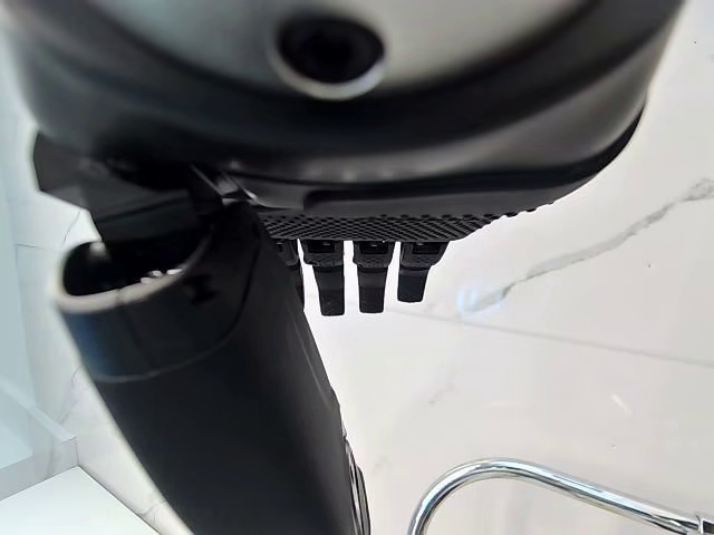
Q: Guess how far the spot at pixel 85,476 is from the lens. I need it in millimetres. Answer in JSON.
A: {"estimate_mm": 1048}
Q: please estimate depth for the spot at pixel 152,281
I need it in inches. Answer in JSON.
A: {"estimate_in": 1.9}
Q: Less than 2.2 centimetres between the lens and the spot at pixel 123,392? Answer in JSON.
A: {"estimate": false}
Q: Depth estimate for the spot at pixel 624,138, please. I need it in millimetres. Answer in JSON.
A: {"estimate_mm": 81}
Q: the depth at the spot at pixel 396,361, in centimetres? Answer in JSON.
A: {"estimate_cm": 55.6}
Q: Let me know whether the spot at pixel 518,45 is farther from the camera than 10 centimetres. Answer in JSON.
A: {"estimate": false}
